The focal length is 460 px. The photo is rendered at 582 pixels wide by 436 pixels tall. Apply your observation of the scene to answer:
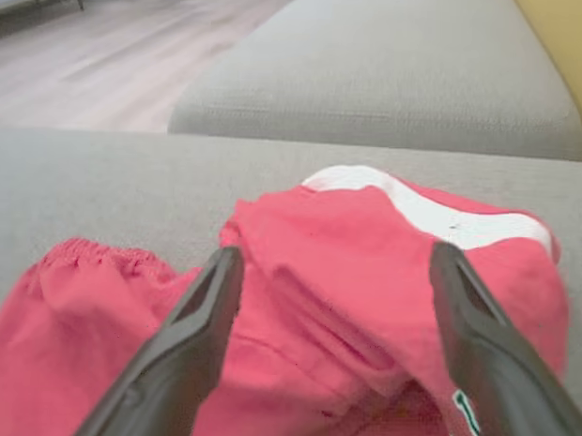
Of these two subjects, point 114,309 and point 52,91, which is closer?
point 114,309

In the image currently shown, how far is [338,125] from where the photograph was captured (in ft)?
1.90

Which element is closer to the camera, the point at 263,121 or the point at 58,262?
the point at 58,262

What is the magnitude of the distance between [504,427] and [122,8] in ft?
11.04

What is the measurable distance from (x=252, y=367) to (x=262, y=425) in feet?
0.06

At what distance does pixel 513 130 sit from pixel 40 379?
526 mm

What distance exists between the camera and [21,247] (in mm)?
310

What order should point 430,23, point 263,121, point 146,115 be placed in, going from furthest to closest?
point 146,115 > point 430,23 > point 263,121

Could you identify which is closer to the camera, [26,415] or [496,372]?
[496,372]

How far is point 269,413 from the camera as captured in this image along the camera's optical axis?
5.86 inches

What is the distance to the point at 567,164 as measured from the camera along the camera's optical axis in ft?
1.20

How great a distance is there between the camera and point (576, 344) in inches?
8.06

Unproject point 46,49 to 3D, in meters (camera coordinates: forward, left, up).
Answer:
(2.254, 1.143, 0.794)

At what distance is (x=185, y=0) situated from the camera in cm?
309.6

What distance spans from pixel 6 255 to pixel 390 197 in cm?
24.4

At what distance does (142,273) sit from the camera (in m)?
0.20

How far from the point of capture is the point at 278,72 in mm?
644

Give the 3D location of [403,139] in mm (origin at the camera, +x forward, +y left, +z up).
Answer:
(558, -138, 97)

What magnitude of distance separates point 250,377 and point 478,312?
0.285ft

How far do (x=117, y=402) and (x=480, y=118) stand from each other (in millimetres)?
551

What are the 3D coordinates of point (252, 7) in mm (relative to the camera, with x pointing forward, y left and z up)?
(2805, 224, 1263)

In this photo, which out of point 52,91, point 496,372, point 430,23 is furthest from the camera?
point 52,91

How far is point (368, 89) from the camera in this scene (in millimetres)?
590
